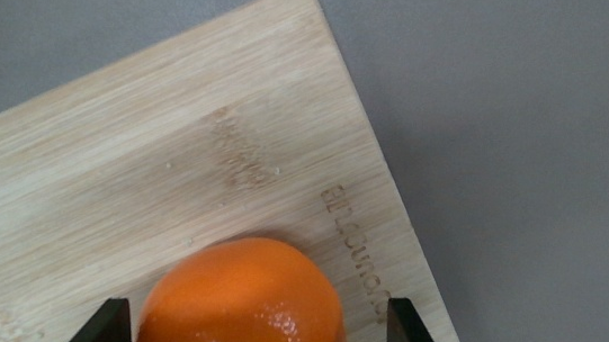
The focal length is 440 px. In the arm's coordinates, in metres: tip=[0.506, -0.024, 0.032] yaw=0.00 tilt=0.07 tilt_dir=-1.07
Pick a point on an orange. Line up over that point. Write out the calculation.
Orange: at (242, 323)
Going straight down, the gripper lands at: (259, 308)
Offset right in the picture ~ -0.005 m
Offset up in the picture ~ 0.008 m (measured parallel to the ground, though from here the point appears below the landing spot)
Picture right, in the arm's axes = (cos(yaw), sin(yaw)) = (cos(0.00), sin(0.00)) = (1.000, 0.000)
Picture up, in the arm's axes = (-sin(yaw), cos(yaw)) = (0.000, 1.000)
Move = offset right * picture right + offset up * picture up = -0.005 * (1.000, 0.000) + 0.008 * (0.000, 1.000) = (-0.005, 0.008) m
Goal = tip + move = (0.506, -0.024) + (-0.005, 0.008) = (0.501, -0.016) m
Distance to move = sqrt((-0.005)**2 + 0.008**2) = 0.009 m
Lined up to begin with (within 0.02 m)? 0.009 < 0.02, so yes
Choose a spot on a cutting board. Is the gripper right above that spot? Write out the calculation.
Cutting board: at (227, 132)
Going straight down, the gripper lands at: (259, 308)
Offset right in the picture ~ -0.012 m
Offset up in the picture ~ 0.064 m
Picture right, in the arm's axes = (cos(yaw), sin(yaw)) = (cos(0.00), sin(0.00)) = (1.000, 0.000)
Picture up, in the arm's axes = (-sin(yaw), cos(yaw)) = (0.000, 1.000)
Move = offset right * picture right + offset up * picture up = -0.012 * (1.000, 0.000) + 0.064 * (0.000, 1.000) = (-0.012, 0.064) m
Goal = tip + move = (0.506, -0.024) + (-0.012, 0.064) = (0.494, 0.040) m
Distance to move = sqrt((-0.012)**2 + 0.064**2) = 0.065 m
Lined up (within 0.02 m)? 0.065 >= 0.02, so no
